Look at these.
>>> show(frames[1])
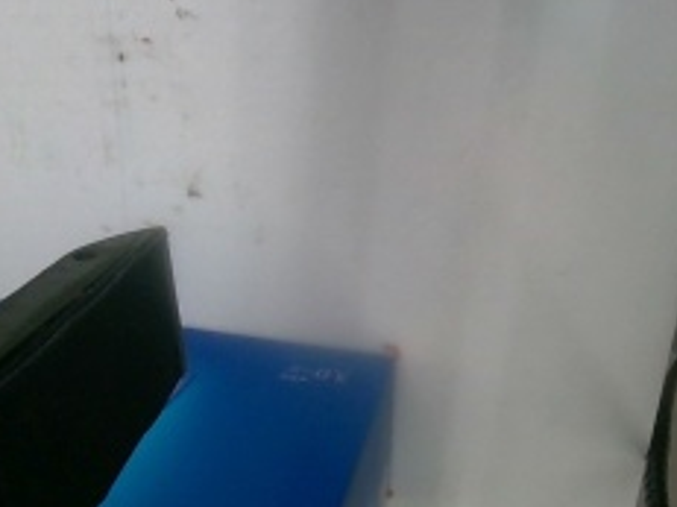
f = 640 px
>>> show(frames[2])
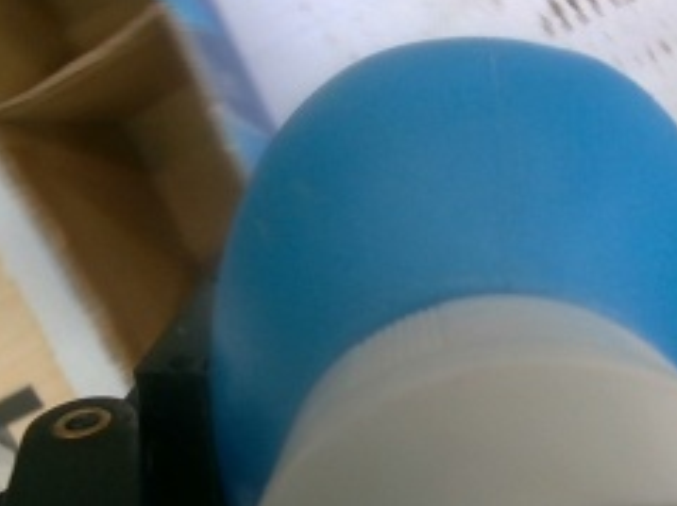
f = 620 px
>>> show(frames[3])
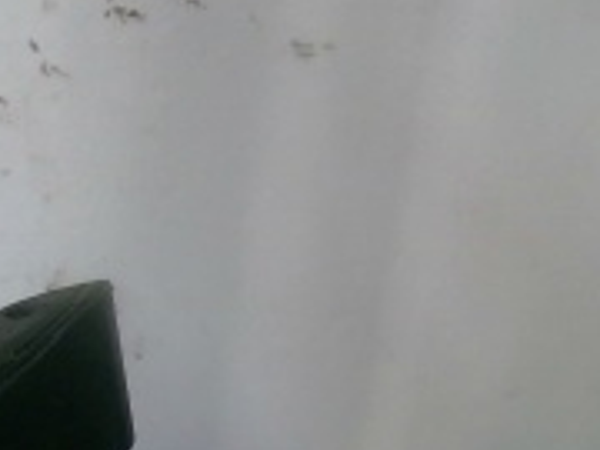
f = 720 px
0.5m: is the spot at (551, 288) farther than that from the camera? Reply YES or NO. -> NO
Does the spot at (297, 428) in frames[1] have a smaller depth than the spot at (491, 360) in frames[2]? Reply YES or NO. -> NO
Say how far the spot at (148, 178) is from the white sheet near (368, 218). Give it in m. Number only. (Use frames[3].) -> 0.088
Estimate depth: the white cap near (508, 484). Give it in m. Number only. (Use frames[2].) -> 0.051
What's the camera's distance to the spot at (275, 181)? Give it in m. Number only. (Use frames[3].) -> 0.292
